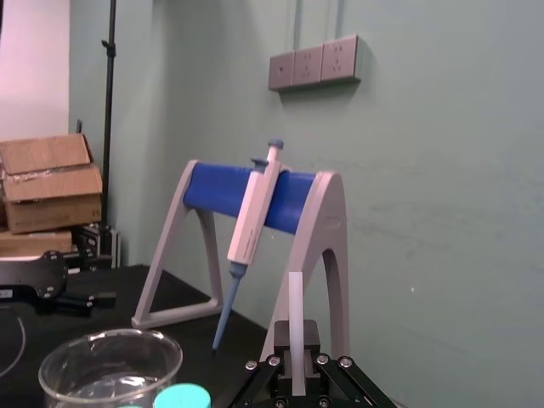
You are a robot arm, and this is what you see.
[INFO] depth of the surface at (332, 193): 0.34 meters
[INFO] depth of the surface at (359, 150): 0.75 meters
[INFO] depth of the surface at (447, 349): 0.63 meters
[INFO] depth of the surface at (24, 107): 2.15 meters
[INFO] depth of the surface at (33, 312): 0.54 meters
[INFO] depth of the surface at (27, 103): 2.16 meters
